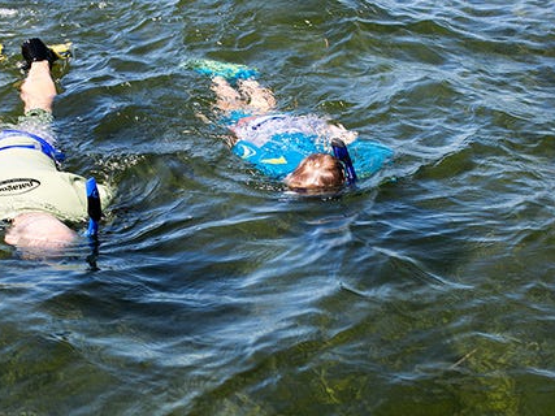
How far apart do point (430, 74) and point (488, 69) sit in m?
0.70

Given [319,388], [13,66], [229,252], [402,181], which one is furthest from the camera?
[13,66]

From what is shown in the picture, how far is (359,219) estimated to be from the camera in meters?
5.36

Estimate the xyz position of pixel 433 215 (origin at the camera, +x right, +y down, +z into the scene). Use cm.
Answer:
(112, 5, 550)

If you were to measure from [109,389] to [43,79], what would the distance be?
4.46 m

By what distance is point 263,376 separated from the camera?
3658 millimetres

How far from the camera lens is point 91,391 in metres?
3.51

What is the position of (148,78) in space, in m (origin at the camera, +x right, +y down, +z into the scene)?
(-1.36, -1.37, 7.96)

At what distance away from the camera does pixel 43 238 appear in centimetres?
480

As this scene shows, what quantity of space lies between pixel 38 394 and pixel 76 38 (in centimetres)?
639

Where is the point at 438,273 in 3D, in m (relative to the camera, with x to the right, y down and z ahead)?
(0.99, 0.40, 4.68)

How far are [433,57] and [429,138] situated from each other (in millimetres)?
1956

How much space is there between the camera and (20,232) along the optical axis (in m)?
4.89

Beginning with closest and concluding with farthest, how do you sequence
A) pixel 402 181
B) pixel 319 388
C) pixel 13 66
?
pixel 319 388 → pixel 402 181 → pixel 13 66

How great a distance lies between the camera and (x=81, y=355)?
375cm

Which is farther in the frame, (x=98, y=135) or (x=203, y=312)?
(x=98, y=135)

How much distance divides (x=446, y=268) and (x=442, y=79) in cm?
349

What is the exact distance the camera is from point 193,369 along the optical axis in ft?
12.1

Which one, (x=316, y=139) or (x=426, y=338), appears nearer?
(x=426, y=338)

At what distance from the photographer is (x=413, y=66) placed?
8.17 meters

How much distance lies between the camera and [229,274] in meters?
4.69

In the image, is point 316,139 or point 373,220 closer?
point 373,220

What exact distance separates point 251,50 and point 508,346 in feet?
18.0
